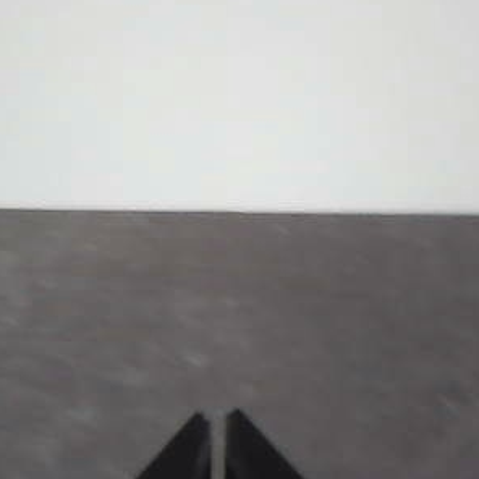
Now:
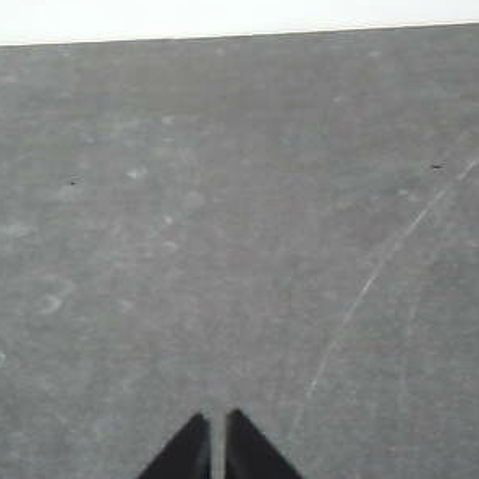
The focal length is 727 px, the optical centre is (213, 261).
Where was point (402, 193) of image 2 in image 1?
[442, 401]
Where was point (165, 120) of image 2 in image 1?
[225, 300]
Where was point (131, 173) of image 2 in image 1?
[192, 357]
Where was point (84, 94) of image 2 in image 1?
[153, 266]
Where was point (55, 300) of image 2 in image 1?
out of view
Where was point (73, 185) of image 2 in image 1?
[136, 364]
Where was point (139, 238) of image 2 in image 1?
hidden
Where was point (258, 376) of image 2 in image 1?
out of view
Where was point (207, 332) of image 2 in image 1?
out of view
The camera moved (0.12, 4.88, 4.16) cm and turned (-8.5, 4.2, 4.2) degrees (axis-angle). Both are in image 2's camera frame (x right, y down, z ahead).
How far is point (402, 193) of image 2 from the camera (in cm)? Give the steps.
In image 1: (442, 401)
Lens distortion: small
With the camera's turn undone = (442, 401) rotated by (8.5, -4.2, -4.2) degrees = (387, 275)
Disparity in y = 275 − 193 = 82 px
Pixels from centre = 275 − 261 = 14 px
Depth = (focal length × move down − pixels from centre × move ahead) ÷ disparity = (727 × 4.88 − 14 × 4.16) ÷ 82 = (3547.76 − 58.24) ÷ 82 = 3489.52 ÷ 82 = 42.6 cm
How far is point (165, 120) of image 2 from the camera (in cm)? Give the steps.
In image 1: (225, 300)
Lens distortion: small
With the camera's turn undone = (225, 300) rotated by (8.5, -4.2, -4.2) degrees = (170, 193)
Disparity in y = 193 − 120 = 73 px
Pixels from centre = 193 − 261 = -68 px
Depth = (focal length × move down − pixels from centre × move ahead) ÷ disparity = (727 × 4.88 − (-68) × 4.16) ÷ 73 = (3547.76 − (-282.88)) ÷ 73 = 3830.64 ÷ 73 = 52.5 cm
